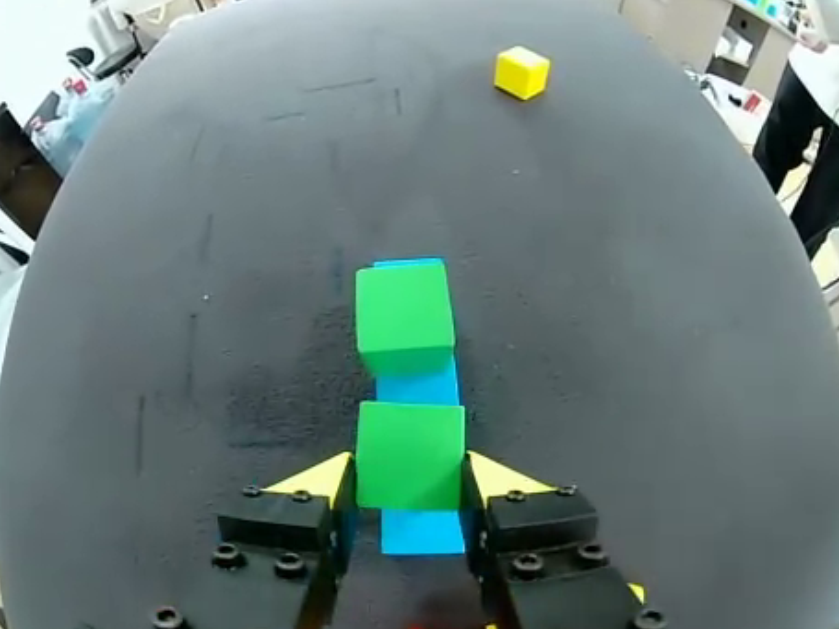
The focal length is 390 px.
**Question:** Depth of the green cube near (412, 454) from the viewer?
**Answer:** 107 millimetres

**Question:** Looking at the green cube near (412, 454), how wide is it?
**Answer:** 32 millimetres

